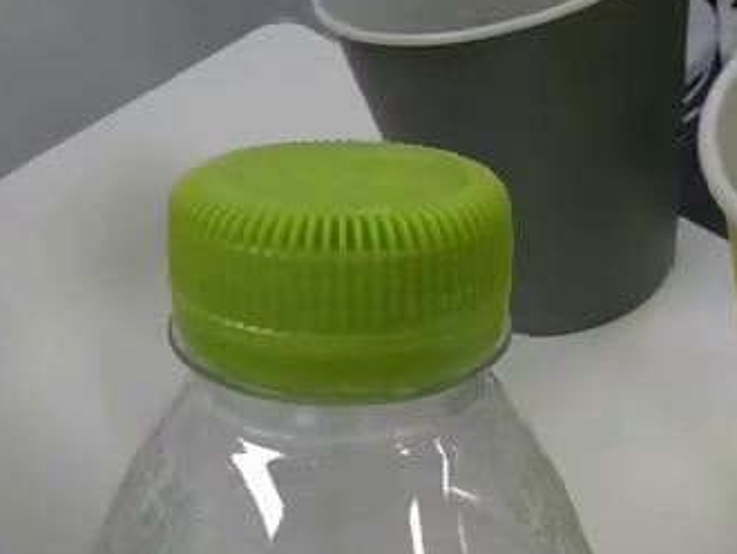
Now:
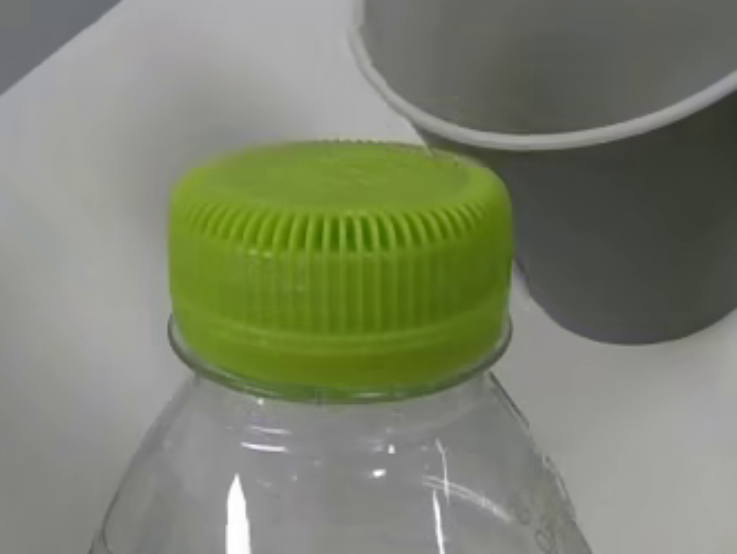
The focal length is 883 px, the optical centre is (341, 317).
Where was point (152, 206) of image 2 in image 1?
[107, 274]
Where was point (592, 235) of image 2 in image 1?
[516, 165]
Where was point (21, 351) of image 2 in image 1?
out of view
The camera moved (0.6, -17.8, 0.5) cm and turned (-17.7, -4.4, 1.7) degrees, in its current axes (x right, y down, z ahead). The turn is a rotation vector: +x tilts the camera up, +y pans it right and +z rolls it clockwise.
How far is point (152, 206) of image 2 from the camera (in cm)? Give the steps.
In image 1: (107, 274)
Lens distortion: small
With the camera's turn undone = (107, 274) rotated by (17.7, 4.4, -1.7) degrees = (161, -3)
Disparity in y = -3 - 206 = -209 px
Pixels from centre = -3 - 317 = -320 px
Depth = (focal length · move down - pixels from centre · move ahead) / disparity = (883 · (-17.8) - (-320) · 0.5) / (-209) = (-15717.4 - (-160)) / (-209) = -15557.4 / (-209) = 74.4 cm
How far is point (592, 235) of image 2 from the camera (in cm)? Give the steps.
In image 1: (516, 165)
Lens distortion: small
With the camera's turn undone = (516, 165) rotated by (17.7, 4.4, -1.7) degrees = (603, -156)
Disparity in y = -156 - 235 = -391 px
Pixels from centre = -156 - 317 = -473 px
Depth = (focal length · move down - pixels from centre · move ahead) / disparity = (883 · (-17.8) - (-473) · 0.5) / (-391) = (-15717.4 - (-236.5)) / (-391) = -15480.9 / (-391) = 39.6 cm
